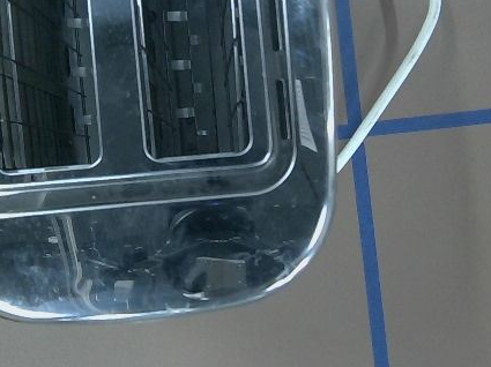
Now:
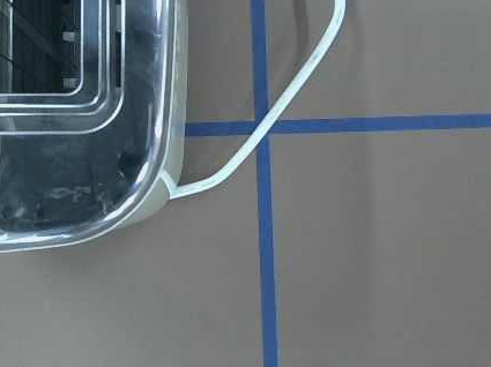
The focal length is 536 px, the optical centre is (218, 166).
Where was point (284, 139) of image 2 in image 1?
[380, 140]
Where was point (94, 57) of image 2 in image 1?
[262, 112]
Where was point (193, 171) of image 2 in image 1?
hidden
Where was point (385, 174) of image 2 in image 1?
[485, 169]
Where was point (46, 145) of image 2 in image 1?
[222, 210]
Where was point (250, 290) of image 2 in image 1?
[355, 296]
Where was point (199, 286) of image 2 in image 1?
[304, 296]
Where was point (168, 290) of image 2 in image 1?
[273, 302]
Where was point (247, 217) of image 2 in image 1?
[348, 223]
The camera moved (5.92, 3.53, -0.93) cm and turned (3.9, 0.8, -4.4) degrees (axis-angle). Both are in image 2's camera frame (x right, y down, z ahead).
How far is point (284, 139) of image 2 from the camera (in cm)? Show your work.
Same point in image 1: (380, 140)
Lens distortion: small
With the camera's turn undone = (380, 140) rotated by (-3.9, -0.8, 4.4) degrees = (372, 189)
Parallax in x = 372 - 284 = 88 px
Pixels from centre = 372 - 218 = 154 px
Depth = (focal length · move right - pixels from centre · move ahead) / parallax = (536 · 5.92 - 154 · (-0.93)) / 88 = (3173.12 - (-143.22)) / 88 = 3316.34 / 88 = 37.7 cm
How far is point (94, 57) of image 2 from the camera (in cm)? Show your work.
Same point in image 1: (262, 112)
Lens distortion: small
With the camera's turn undone = (262, 112) rotated by (-3.9, -0.8, 4.4) degrees = (257, 152)
Parallax in x = 257 - 94 = 163 px
Pixels from centre = 257 - 218 = 39 px
Depth = (focal length · move right - pixels from centre · move ahead) / parallax = (536 · 5.92 - 39 · (-0.93)) / 163 = (3173.12 - (-36.27)) / 163 = 3209.39 / 163 = 19.7 cm
